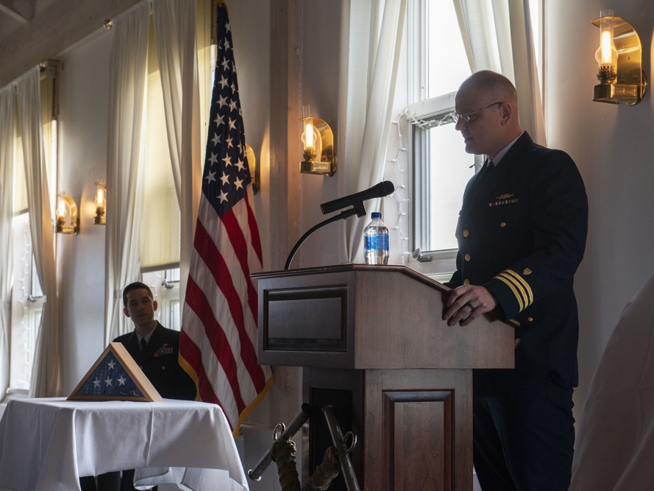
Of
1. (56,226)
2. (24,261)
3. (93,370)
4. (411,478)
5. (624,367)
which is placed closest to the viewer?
(624,367)

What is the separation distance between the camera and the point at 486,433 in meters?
2.34

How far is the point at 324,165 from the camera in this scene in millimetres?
4469

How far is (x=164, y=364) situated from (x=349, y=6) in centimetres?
222

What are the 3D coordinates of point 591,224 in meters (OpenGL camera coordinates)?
(0.91, 0.07, -3.00)

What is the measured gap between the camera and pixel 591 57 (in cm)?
302

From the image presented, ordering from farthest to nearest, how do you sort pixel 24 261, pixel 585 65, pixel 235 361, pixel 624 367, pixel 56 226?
pixel 24 261, pixel 56 226, pixel 235 361, pixel 585 65, pixel 624 367

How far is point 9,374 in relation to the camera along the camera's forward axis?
341 inches

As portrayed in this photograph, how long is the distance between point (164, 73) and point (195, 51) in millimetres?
414

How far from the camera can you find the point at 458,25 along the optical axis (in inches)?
152

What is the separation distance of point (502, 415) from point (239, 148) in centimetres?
305

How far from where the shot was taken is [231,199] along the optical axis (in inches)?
193

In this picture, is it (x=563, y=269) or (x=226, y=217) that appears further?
(x=226, y=217)

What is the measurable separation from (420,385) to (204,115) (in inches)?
160

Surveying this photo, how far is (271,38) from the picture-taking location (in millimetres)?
4957

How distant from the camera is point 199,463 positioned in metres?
3.45

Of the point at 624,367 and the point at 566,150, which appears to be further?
the point at 566,150

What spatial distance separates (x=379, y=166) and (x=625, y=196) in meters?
1.44

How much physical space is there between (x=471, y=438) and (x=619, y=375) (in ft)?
4.87

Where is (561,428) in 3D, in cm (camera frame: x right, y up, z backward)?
(60, -47, -223)

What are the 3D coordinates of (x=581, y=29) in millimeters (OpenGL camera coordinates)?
(906, 767, -3084)

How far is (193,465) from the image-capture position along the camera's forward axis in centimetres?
344
